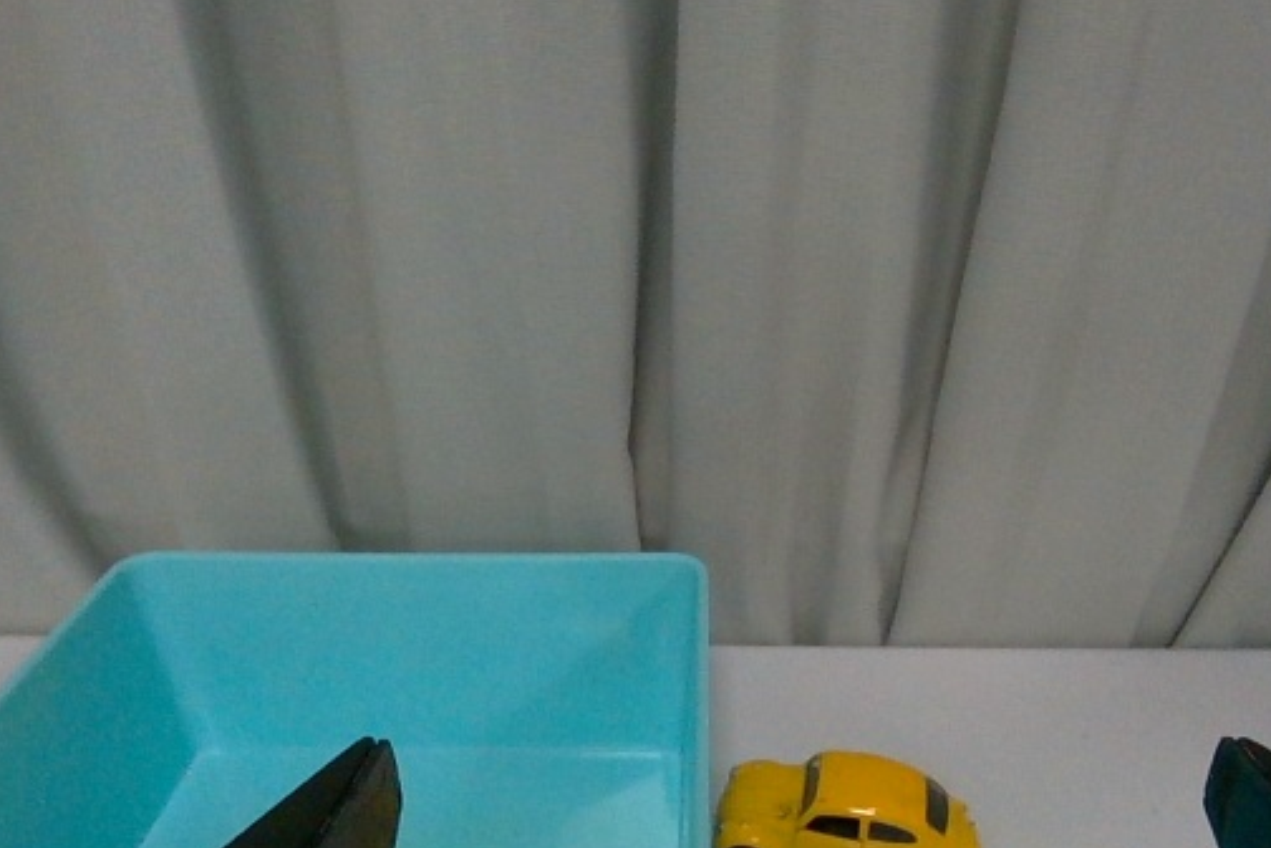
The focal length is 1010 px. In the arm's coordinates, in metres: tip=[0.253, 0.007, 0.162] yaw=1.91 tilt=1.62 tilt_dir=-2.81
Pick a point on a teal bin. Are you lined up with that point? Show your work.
Teal bin: pixel (533, 685)
Where the gripper would land if lowered straight down: below the picture
Gap right in the picture ≈ -0.075 m
Gap up in the picture ≈ 0.283 m
Picture right, in the arm's axes = (cos(yaw), sin(yaw)) = (cos(1.91), sin(1.91)) = (-0.333, 0.943)
Picture up, in the arm's axes = (-sin(yaw), cos(yaw)) = (-0.943, -0.333)
Move = gap right × picture right + gap up × picture up = -0.075 × (-0.333, 0.943) + 0.283 × (-0.943, -0.333) = (-0.242, -0.165) m
Target = tip + move = (0.253, 0.007) + (-0.242, -0.165) = (0.011, -0.158) m
Length of the move = √((-0.242)² + (-0.165)²) = 0.293 m
Lined up (within 0.02 m)? 0.293 ≥ 0.02, so no
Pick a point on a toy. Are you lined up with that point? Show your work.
Toy: pixel (841, 816)
Where the gripper would land if lowered straight down: below the picture
Gap right in the picture ≈ 0.052 m
Gap up in the picture ≈ 0.212 m
Picture right, in the arm's axes = (cos(yaw), sin(yaw)) = (cos(1.91), sin(1.91)) = (-0.333, 0.943)
Picture up, in the arm's axes = (-sin(yaw), cos(yaw)) = (-0.943, -0.333)
Move = gap right × picture right + gap up × picture up = 0.052 × (-0.333, 0.943) + 0.212 × (-0.943, -0.333) = (-0.217, -0.022) m
Target = tip + move = (0.253, 0.007) + (-0.217, -0.022) = (0.036, -0.015) m
Length of the move = √((-0.217)² + (-0.022)²) = 0.218 m
Lined up (within 0.02 m)? 0.218 ≥ 0.02, so no
